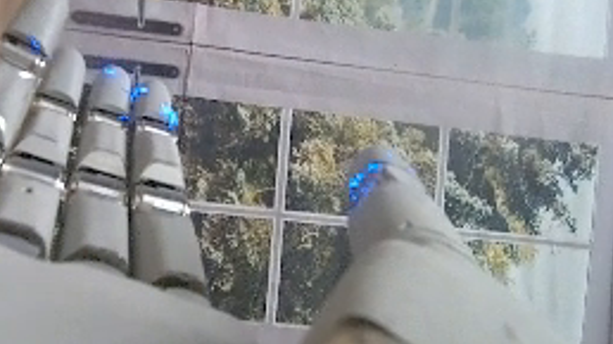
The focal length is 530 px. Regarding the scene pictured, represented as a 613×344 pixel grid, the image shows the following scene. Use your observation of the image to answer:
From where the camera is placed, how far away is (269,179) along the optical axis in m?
0.622

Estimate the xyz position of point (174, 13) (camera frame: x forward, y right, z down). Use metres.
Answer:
(0.582, -0.152, -0.169)

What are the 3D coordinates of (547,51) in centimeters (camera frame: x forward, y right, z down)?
(73.5, 28.1, -14.0)

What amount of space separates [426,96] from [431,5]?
0.332 feet

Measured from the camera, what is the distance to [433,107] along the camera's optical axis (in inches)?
27.14

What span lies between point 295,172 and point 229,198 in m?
0.084

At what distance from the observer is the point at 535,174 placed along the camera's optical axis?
0.733m

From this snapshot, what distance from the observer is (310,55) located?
0.638 metres

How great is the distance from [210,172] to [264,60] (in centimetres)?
13.6

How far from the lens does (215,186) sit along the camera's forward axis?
599mm

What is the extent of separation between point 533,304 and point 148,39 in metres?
0.548

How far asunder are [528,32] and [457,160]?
172mm

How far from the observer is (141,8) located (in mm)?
569

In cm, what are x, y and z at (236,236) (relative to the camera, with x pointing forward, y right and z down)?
(60.8, -8.4, 6.7)

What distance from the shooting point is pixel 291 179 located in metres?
0.631

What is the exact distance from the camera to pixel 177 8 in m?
0.583

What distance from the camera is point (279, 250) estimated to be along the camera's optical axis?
62.6cm
